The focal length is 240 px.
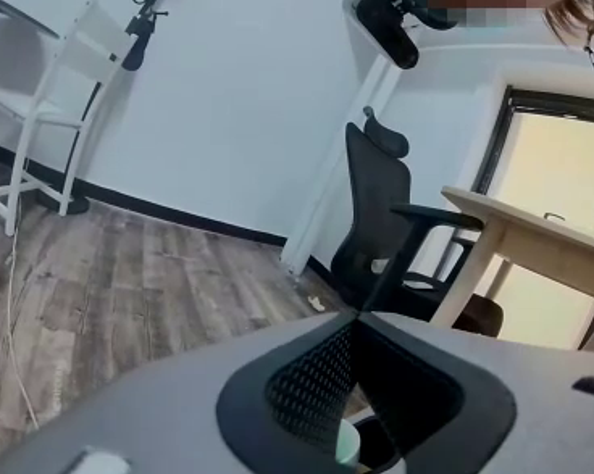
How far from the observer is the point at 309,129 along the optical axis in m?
1.69

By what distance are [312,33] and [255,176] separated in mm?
1098

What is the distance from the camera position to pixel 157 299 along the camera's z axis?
864 mm

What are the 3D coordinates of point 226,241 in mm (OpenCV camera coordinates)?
(-467, 32, 1663)

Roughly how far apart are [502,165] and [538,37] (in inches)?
33.41

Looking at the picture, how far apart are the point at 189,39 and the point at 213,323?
142.0 centimetres

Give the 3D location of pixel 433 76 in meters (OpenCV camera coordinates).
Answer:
(0.902, -1.097, 1.263)

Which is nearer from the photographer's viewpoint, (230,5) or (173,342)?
(173,342)

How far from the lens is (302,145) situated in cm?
172.7

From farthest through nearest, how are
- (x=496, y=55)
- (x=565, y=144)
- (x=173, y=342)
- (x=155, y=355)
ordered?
(x=496, y=55) > (x=565, y=144) > (x=173, y=342) > (x=155, y=355)

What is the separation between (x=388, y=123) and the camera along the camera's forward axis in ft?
4.98

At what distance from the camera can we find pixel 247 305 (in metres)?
1.10

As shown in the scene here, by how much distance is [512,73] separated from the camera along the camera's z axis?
893mm

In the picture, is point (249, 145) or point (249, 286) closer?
point (249, 286)

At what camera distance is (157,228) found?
136.3 cm

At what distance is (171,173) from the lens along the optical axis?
1398mm

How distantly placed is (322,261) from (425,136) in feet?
3.56

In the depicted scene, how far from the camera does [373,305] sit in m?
0.61

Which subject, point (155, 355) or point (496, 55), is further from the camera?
point (496, 55)

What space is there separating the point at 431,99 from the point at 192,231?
1772 millimetres

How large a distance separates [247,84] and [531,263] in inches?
63.92

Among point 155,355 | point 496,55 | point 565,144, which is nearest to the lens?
point 155,355

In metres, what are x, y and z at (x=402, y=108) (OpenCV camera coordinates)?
(0.715, -0.894, 1.434)
